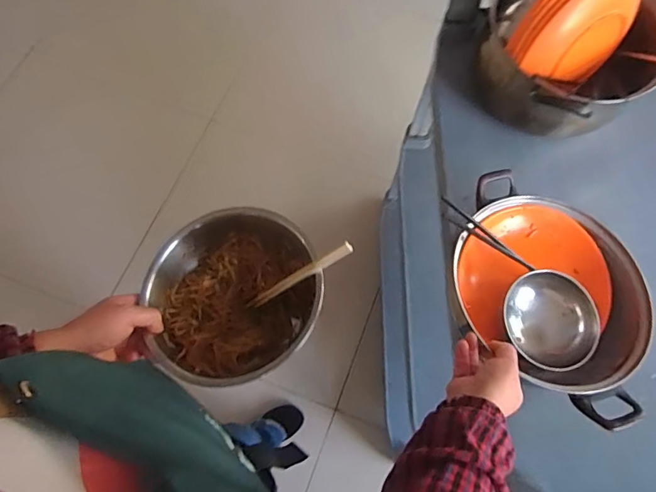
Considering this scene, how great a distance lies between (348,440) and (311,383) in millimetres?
229

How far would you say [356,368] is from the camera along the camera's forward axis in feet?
5.051

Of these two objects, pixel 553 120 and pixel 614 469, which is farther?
pixel 553 120

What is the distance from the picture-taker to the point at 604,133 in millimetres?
817

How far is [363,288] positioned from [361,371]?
28.4 centimetres

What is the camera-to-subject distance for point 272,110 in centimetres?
212.9

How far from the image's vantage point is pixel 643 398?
66.7 centimetres

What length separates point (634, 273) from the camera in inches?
24.91

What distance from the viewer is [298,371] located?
1611mm

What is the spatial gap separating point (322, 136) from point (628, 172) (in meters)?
1.368

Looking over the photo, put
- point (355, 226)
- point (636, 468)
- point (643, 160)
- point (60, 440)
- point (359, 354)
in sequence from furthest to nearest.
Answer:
point (355, 226), point (359, 354), point (643, 160), point (636, 468), point (60, 440)

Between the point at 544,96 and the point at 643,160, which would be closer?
the point at 544,96

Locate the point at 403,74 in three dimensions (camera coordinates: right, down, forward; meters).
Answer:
(0.303, -0.685, 1.899)

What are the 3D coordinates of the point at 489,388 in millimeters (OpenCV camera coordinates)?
(168, 149, 495)

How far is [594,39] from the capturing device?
694mm

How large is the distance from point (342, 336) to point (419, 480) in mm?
1215

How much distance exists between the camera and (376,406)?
1457 mm

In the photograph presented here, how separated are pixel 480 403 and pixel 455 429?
0.150 feet

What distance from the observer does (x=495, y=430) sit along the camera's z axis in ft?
1.471

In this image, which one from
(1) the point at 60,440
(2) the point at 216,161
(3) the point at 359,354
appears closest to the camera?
(1) the point at 60,440

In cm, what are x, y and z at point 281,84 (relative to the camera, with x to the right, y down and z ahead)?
(-21.4, -73.9, 216.6)

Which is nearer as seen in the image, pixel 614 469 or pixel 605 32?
pixel 614 469

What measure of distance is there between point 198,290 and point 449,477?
0.381 meters
